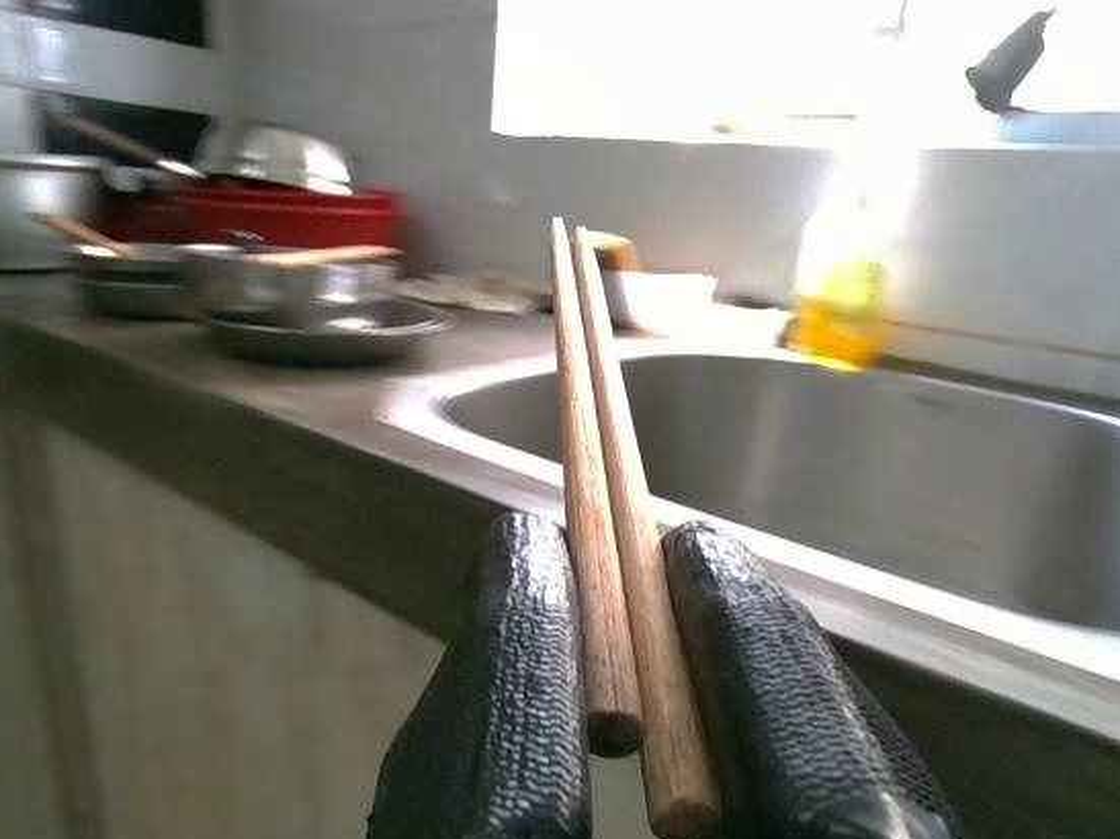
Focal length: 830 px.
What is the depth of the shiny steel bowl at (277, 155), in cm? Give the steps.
Actual size ≈ 16.6 cm
Edges: (201, 143), (347, 166)
Size in the image = √((347 − 201)² + (166 − 143)²) = 148 px
Distance from the camera = focal length × actual size ÷ size in the image = 830 × 16.6 ÷ 148 = 93.1 cm
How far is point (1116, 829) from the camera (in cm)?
21.1
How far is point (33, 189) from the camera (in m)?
0.866
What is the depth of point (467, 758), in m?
0.060
